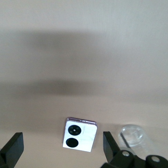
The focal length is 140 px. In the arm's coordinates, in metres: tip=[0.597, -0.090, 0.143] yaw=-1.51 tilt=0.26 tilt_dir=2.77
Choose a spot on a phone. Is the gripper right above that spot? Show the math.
Phone: at (80, 134)
Spot straight below the gripper: (73, 89)
Error right in the image ≈ 0.017 m
Error up in the image ≈ -0.118 m
Image right, in the arm's axes = (cos(yaw), sin(yaw)) = (cos(-1.51), sin(-1.51)) = (0.061, -0.998)
Image up, in the arm's axes = (-sin(yaw), cos(yaw)) = (0.998, 0.061)
Move = error right × image right + error up × image up = 0.017 × (0.061, -0.998) + (-0.118) × (0.998, 0.061) = (-0.117, -0.024) m
Goal = tip + move = (0.597, -0.090) + (-0.117, -0.024) = (0.480, -0.114) m
Distance to move = √((-0.117)² + (-0.024)²) = 0.119 m
Lined up (within 0.02 m)? 0.119 ≥ 0.02, so no
